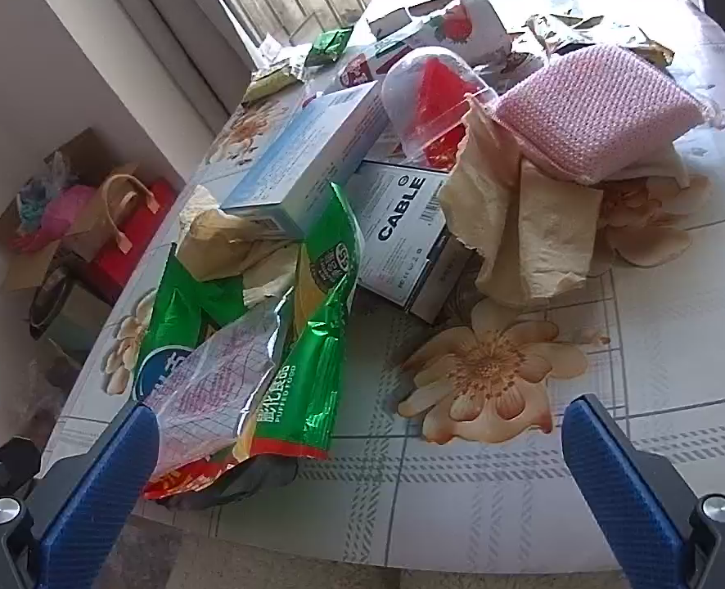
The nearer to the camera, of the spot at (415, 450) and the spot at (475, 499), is the spot at (475, 499).
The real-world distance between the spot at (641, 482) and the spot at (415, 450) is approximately fifteen centimetres.
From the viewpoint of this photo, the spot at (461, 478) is nineteen centimetres away.
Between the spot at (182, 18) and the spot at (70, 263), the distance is seventy-four centimetres.
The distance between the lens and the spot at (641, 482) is seven centimetres.
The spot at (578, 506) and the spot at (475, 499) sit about four centimetres from each other.
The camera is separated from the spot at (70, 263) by one hundred fifteen centimetres.
